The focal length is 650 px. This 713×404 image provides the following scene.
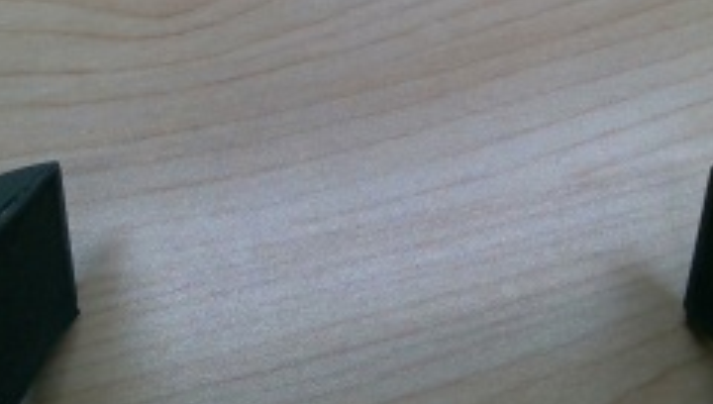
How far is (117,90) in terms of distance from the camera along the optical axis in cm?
10.8

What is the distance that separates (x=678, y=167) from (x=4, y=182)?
10.1 centimetres

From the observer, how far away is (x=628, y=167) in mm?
107

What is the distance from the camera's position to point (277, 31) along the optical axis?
0.114 m

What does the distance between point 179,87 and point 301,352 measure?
0.162ft

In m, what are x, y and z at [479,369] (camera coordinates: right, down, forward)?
(0.017, 0.023, 0.094)

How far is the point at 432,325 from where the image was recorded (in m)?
0.096

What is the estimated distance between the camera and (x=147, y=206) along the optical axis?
100mm

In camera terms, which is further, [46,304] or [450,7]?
[450,7]

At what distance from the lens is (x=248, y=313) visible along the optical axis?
95mm

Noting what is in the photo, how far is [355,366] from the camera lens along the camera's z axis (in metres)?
0.093

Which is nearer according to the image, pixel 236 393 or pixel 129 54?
pixel 236 393

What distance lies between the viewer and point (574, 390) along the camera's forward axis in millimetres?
93

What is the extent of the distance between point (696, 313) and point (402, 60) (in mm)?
60

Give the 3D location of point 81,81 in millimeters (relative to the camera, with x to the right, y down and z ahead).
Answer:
(-48, -21, 108)

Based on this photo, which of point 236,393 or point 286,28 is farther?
point 286,28

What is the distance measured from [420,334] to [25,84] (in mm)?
78

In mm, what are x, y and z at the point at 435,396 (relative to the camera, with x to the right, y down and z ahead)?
(11, 27, 92)

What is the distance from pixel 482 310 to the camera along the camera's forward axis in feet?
0.318

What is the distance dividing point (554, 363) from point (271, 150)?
0.053 meters

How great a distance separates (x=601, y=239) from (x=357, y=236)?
0.038 m
